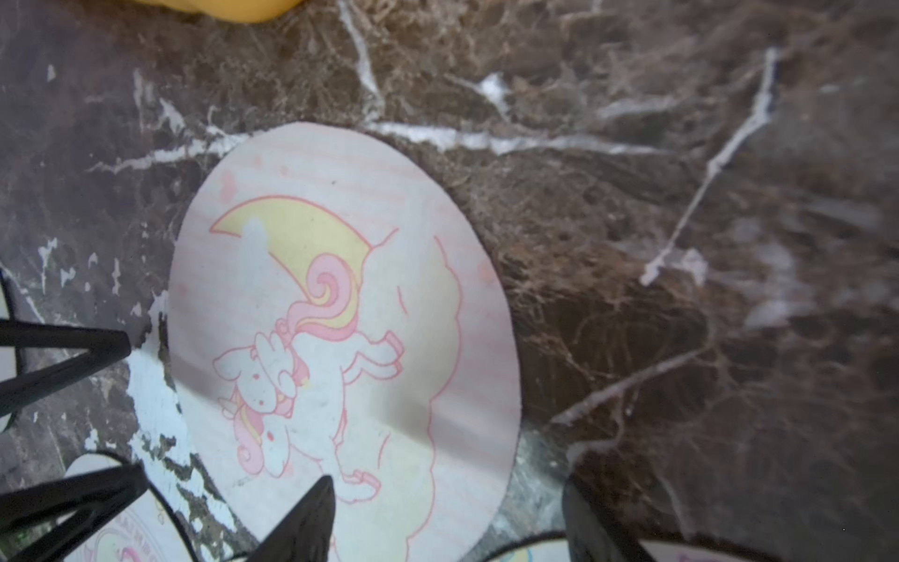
Input: Lateral offset, tool tip to the coaster at (342, 342)? Roughly is fine.
Output: 5 centimeters left
Input: In its own camera frame, must the tool tip rise or drop to point straight at the coaster at (342, 342)?
Output: Up
Input: Estimate how much forward motion is left before the fingertips draw level with the coaster at (342, 342). Roughly is fine.
Output: 4 centimeters
